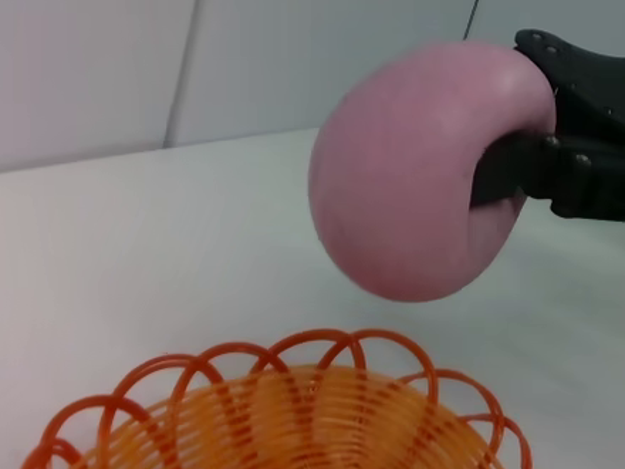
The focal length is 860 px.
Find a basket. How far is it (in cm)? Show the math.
Position in the image: (321, 435)
Endpoints: (51, 421), (512, 421)
Size in pixels = 512 − 51 = 461 px
Actual size ≈ 15.9 cm
Distance from the camera = focal length × actual size / size in pixels = 860 × 15.9 / 461 = 29.7 cm
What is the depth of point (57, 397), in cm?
32.1
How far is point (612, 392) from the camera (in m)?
0.45
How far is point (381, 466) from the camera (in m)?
0.32
